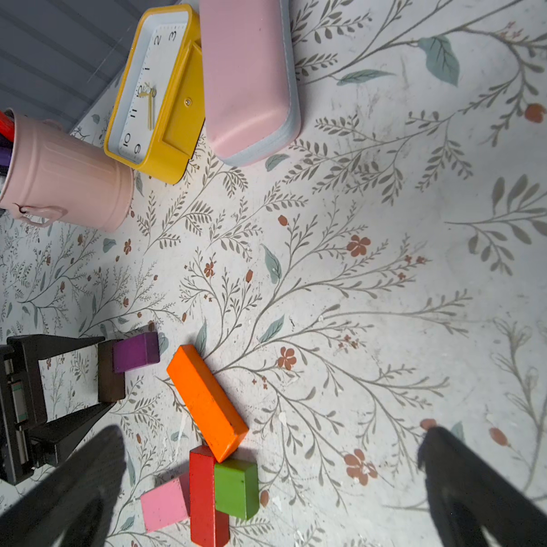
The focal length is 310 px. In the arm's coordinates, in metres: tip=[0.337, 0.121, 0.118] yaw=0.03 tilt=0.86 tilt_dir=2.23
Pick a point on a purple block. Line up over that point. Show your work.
Purple block: pixel (137, 352)
Going straight down, the gripper lands at: (382, 390)
Gap right in the image ≈ -0.236 m
Gap up in the image ≈ 0.013 m
Image right, in the arm's axes = (cos(yaw), sin(yaw)) = (cos(0.03), sin(0.03)) = (1.000, 0.030)
Image up, in the arm's axes = (-sin(yaw), cos(yaw)) = (-0.030, 1.000)
Move = gap right · image right + gap up · image up = -0.236 · (1.000, 0.030) + 0.013 · (-0.030, 1.000) = (-0.236, 0.006) m
Target = tip + move = (0.337, 0.121) + (-0.236, 0.006) = (0.101, 0.127) m
Length of the move = √((-0.236)² + 0.006²) = 0.236 m
Lined up to begin with (within 0.02 m)? 0.236 ≥ 0.02, so no
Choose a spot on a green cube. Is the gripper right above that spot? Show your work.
Green cube: pixel (237, 485)
Going straight down, the gripper lands at: (382, 390)
Gap right in the image ≈ -0.102 m
Gap up in the image ≈ -0.068 m
Image right, in the arm's axes = (cos(yaw), sin(yaw)) = (cos(0.03), sin(0.03)) = (1.000, 0.030)
Image up, in the arm's axes = (-sin(yaw), cos(yaw)) = (-0.030, 1.000)
Move = gap right · image right + gap up · image up = -0.102 · (1.000, 0.030) + (-0.068) · (-0.030, 1.000) = (-0.100, -0.071) m
Target = tip + move = (0.337, 0.121) + (-0.100, -0.071) = (0.237, 0.050) m
Length of the move = √((-0.100)² + (-0.071)²) = 0.123 m
Lined up (within 0.02 m)? 0.123 ≥ 0.02, so no
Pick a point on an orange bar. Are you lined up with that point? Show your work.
Orange bar: pixel (216, 416)
Going straight down, the gripper lands at: (382, 390)
Gap right in the image ≈ -0.124 m
Gap up in the image ≈ -0.028 m
Image right, in the arm's axes = (cos(yaw), sin(yaw)) = (cos(0.03), sin(0.03)) = (1.000, 0.030)
Image up, in the arm's axes = (-sin(yaw), cos(yaw)) = (-0.030, 1.000)
Move = gap right · image right + gap up · image up = -0.124 · (1.000, 0.030) + (-0.028) · (-0.030, 1.000) = (-0.123, -0.032) m
Target = tip + move = (0.337, 0.121) + (-0.123, -0.032) = (0.214, 0.089) m
Length of the move = √((-0.123)² + (-0.032)²) = 0.127 m
Lined up (within 0.02 m)? 0.127 ≥ 0.02, so no
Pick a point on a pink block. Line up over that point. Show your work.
Pink block: pixel (167, 500)
Going straight down, the gripper lands at: (382, 390)
Gap right in the image ≈ -0.179 m
Gap up in the image ≈ -0.097 m
Image right, in the arm's axes = (cos(yaw), sin(yaw)) = (cos(0.03), sin(0.03)) = (1.000, 0.030)
Image up, in the arm's axes = (-sin(yaw), cos(yaw)) = (-0.030, 1.000)
Move = gap right · image right + gap up · image up = -0.179 · (1.000, 0.030) + (-0.097) · (-0.030, 1.000) = (-0.176, -0.102) m
Target = tip + move = (0.337, 0.121) + (-0.176, -0.102) = (0.161, 0.019) m
Length of the move = √((-0.176)² + (-0.102)²) = 0.203 m
Lined up to begin with (within 0.02 m)? 0.203 ≥ 0.02, so no
